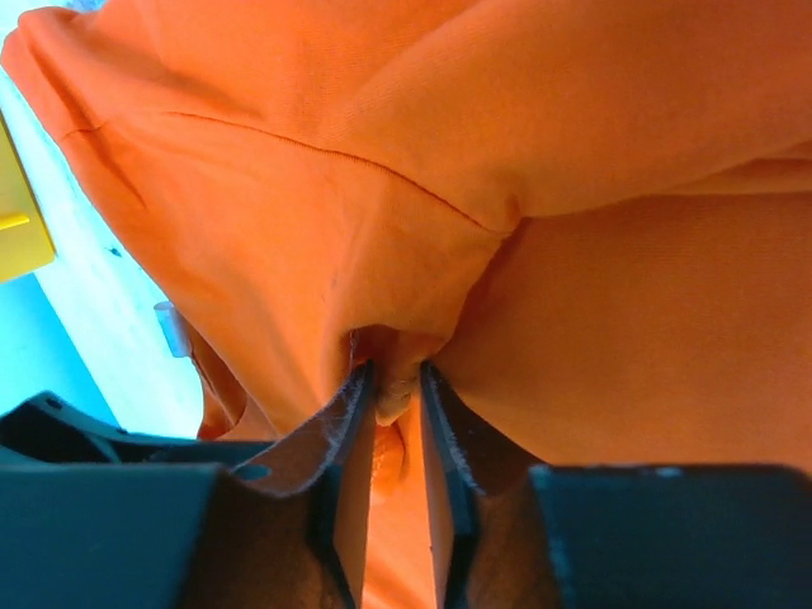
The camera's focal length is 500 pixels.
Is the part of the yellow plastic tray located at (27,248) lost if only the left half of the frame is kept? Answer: no
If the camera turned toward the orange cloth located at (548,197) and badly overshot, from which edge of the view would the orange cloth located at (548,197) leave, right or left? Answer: left
